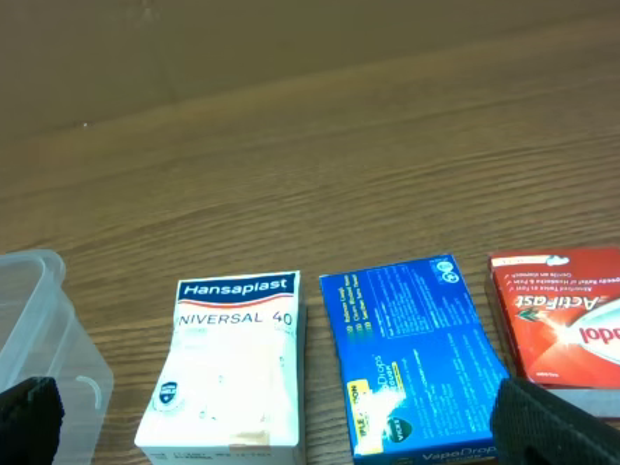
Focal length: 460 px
Looking at this photo, what's the depth of the point at (413, 45)? Answer: 58.3 centimetres.
Find the depth of the point at (144, 306). Answer: Depth: 32.2 centimetres.
Guess how far the point at (444, 170) is from the lens. Answer: About 39.2 centimetres from the camera.
Seen from the camera, which is farther off, the point at (344, 177) or the point at (381, 458)? Answer: Probably the point at (344, 177).
What's farther from the viewpoint: the point at (416, 443) or the point at (184, 221)? Answer: Looks like the point at (184, 221).
What's the distance between the point at (184, 221) and the point at (381, 458)? Answer: About 26.0 centimetres.
